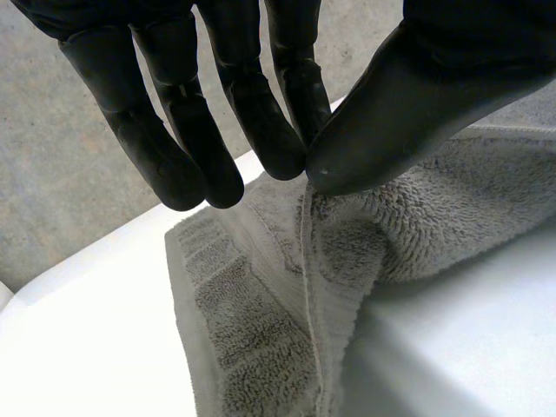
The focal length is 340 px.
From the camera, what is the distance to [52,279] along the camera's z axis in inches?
22.28

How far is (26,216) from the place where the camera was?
58.5cm

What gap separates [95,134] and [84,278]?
0.818 ft

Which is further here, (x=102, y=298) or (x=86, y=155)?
(x=86, y=155)

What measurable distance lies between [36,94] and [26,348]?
1.281ft

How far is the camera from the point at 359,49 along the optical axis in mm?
720

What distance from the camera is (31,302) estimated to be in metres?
0.519

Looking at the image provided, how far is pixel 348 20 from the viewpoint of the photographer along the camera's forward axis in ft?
2.283

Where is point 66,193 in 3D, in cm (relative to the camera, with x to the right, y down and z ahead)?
(-37.4, -3.2, 59.7)

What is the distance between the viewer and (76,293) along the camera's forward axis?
484 millimetres

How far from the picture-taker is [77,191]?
0.603m

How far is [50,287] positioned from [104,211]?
156 mm

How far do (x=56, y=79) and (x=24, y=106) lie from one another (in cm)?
6.7

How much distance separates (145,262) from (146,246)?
5.2 cm

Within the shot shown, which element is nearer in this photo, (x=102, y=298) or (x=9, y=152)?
(x=102, y=298)

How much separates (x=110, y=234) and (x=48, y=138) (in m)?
0.192

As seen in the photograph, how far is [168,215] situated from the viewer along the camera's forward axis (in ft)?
1.931

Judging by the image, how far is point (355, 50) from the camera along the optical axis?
28.27 inches

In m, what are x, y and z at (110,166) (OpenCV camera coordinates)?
(-0.302, -0.081, 0.610)

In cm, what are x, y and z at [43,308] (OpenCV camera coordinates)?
(-33.6, 14.0, 48.3)

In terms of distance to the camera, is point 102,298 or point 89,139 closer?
point 102,298
